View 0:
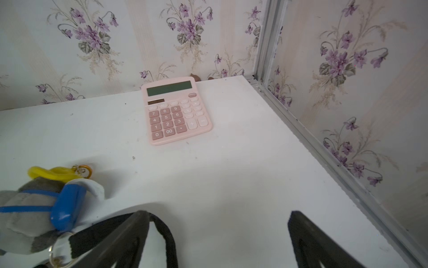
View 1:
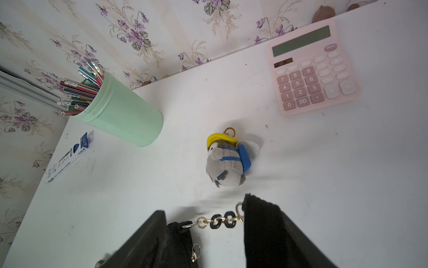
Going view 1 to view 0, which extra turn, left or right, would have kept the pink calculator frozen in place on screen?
left

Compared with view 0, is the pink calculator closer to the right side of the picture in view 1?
yes

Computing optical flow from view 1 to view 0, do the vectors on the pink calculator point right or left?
left

